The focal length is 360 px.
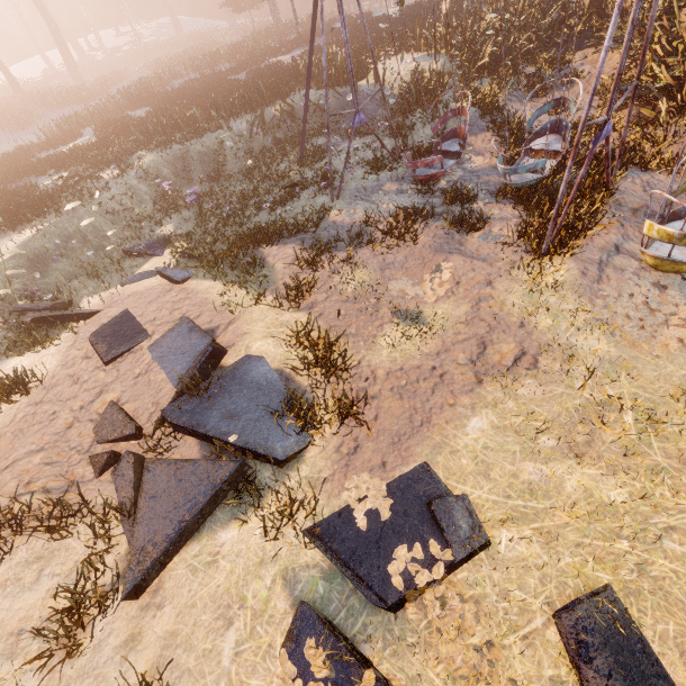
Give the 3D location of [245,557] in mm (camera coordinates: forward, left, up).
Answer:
(4268, 1166, -2572)

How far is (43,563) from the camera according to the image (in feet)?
14.9

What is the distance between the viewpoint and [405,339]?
6235mm

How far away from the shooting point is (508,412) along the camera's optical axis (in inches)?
191

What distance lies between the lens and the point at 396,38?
19.5m

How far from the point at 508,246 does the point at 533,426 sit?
4.30 meters

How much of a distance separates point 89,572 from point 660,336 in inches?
336

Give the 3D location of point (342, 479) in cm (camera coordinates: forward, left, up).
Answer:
(468, 1, -179)

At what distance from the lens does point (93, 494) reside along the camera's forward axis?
17.5 ft

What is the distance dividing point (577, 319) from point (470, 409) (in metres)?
2.36

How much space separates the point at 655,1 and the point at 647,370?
218 inches

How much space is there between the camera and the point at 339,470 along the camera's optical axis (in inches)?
188

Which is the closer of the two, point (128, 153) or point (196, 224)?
point (196, 224)

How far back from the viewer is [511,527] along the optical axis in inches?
154

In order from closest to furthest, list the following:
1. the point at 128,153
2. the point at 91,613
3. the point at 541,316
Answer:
the point at 91,613, the point at 541,316, the point at 128,153

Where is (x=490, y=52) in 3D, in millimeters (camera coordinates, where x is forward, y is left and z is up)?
(15031, -6081, 11942)

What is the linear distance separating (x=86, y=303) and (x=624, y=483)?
38.3ft

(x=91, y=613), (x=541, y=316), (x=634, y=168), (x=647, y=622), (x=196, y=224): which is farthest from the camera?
(x=196, y=224)

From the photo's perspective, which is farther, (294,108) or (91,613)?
(294,108)

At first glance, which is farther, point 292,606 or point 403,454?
point 403,454

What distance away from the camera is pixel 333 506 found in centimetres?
447

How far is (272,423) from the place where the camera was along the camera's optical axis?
541 centimetres

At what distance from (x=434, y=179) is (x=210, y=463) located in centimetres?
970
